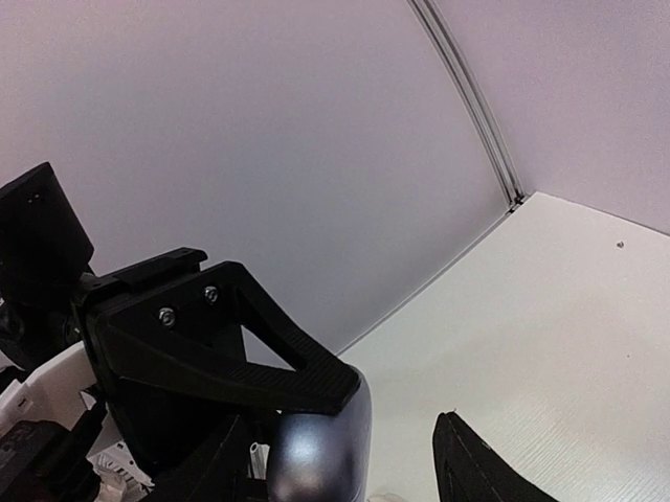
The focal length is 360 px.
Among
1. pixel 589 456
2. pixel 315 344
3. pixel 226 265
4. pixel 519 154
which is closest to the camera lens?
pixel 315 344

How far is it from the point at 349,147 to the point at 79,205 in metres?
0.449

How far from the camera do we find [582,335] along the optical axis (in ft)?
1.210

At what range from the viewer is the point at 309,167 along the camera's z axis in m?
0.558

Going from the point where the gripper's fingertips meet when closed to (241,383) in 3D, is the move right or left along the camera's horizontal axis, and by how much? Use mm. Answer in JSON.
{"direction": "left", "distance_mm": 27}

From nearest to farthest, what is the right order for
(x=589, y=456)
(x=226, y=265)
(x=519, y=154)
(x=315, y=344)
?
(x=315, y=344), (x=226, y=265), (x=589, y=456), (x=519, y=154)

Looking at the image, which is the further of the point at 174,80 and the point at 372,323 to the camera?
the point at 372,323

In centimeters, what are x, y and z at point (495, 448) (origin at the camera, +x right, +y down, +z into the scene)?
(18.1, 22.5, 33.6)

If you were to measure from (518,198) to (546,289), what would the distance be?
11.56 inches

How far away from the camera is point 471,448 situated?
0.070m

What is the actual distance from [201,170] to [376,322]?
1.397ft

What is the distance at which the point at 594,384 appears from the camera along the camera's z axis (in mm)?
314

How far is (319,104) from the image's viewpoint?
531mm

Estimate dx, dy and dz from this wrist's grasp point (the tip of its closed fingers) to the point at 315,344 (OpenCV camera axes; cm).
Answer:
(-0.8, -2.3, 1.5)

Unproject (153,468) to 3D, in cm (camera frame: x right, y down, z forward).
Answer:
(-7.5, 8.9, 11.4)

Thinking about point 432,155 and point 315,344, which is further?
point 432,155

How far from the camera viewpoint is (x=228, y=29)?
450 millimetres

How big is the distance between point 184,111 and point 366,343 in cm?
48.0

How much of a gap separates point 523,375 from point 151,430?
0.418m

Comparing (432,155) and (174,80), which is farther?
(432,155)

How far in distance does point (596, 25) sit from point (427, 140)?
1.180ft

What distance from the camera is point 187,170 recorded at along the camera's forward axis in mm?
501

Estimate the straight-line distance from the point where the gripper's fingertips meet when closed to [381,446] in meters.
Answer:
0.395

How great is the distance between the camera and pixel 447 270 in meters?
0.633

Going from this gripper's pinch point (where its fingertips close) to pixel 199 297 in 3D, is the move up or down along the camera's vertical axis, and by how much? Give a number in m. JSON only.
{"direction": "up", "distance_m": 0.036}

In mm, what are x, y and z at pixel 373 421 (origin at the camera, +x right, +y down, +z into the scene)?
(52, 243, 464)

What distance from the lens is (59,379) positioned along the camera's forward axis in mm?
96
